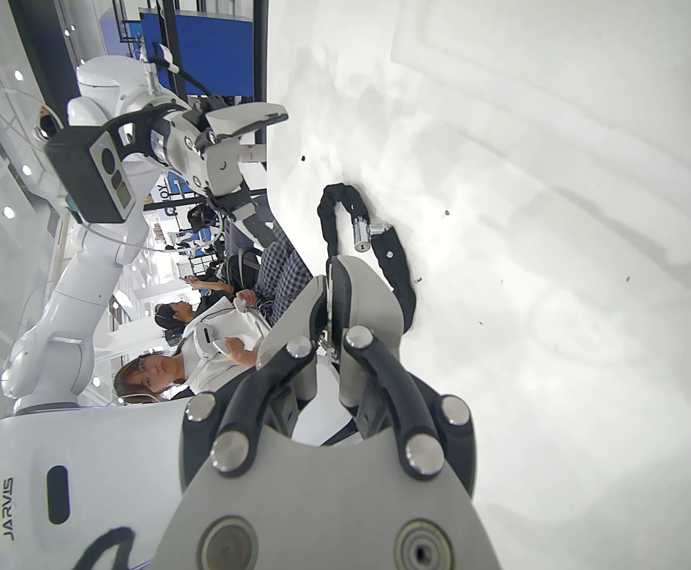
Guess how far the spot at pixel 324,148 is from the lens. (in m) 0.375
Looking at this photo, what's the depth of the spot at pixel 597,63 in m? 0.102
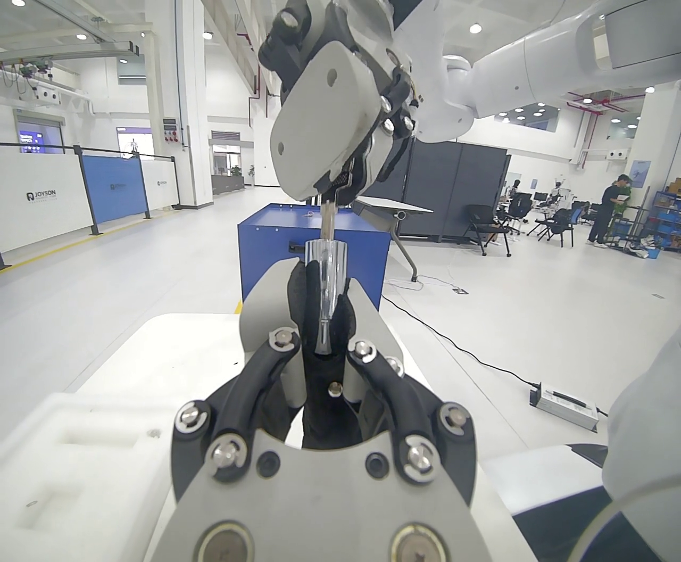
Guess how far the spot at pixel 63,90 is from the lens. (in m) 4.247
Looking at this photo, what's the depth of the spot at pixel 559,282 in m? 2.948
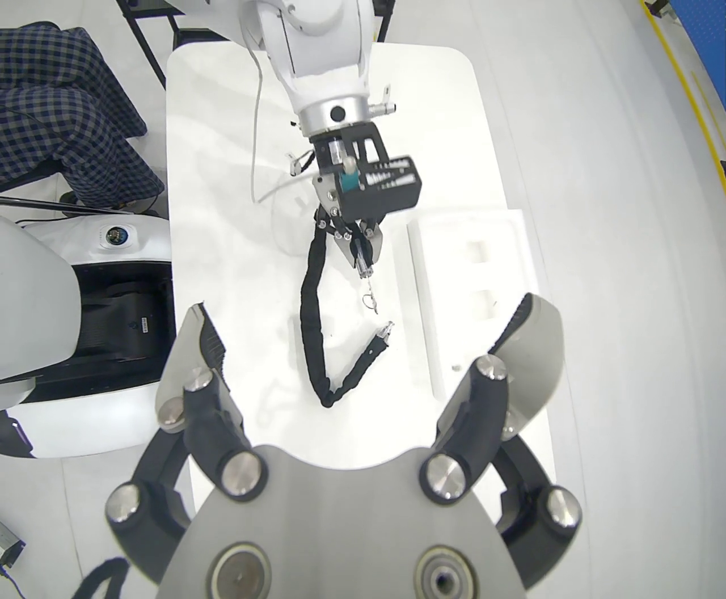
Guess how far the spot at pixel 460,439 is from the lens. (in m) 0.066
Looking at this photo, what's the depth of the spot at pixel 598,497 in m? 1.112
